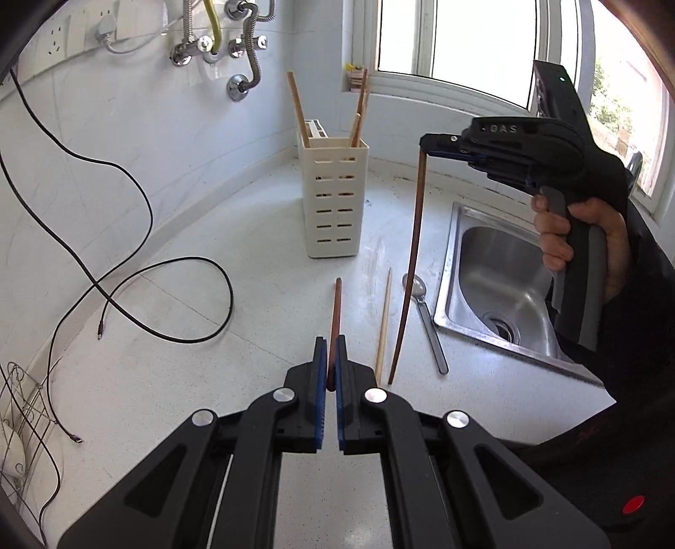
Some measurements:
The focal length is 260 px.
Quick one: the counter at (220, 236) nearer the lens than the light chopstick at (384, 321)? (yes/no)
No.
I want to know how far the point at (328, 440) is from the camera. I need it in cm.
Depth: 21.7 centimetres.
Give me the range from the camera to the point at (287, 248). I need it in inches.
Looks like 16.3 inches.
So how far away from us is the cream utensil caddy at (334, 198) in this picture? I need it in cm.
Maybe 31.9 centimetres.
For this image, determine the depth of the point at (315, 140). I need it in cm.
30.8 centimetres.
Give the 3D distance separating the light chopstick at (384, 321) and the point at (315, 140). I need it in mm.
Looks like 253 millimetres.
